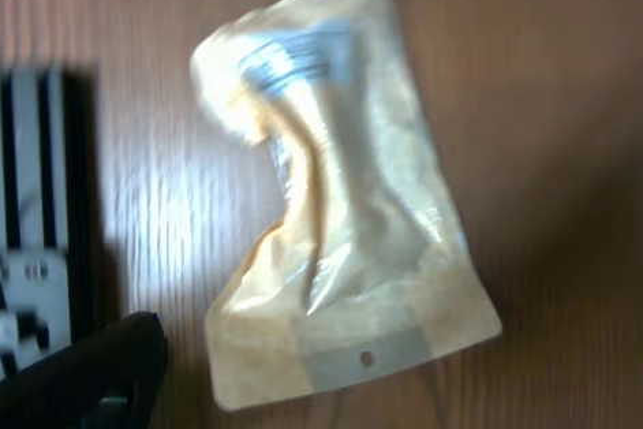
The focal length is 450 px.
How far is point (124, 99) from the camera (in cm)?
26.1
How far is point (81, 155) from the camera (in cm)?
25.6
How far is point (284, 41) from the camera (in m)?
0.216
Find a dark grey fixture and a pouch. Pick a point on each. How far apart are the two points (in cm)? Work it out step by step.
Dark grey fixture: pixel (10, 232), depth ≈ 23.7 cm
Pouch: pixel (337, 232), depth ≈ 22.1 cm
Difference in the image plane ≈ 17.9 cm
Depth difference = 23.7 - 22.1 = 1.6 cm
Straight-line distance = sqrt(difference in the image plane^2 + depth difference^2) = sqrt(17.9^2 + 1.6^2) = 18.0 cm
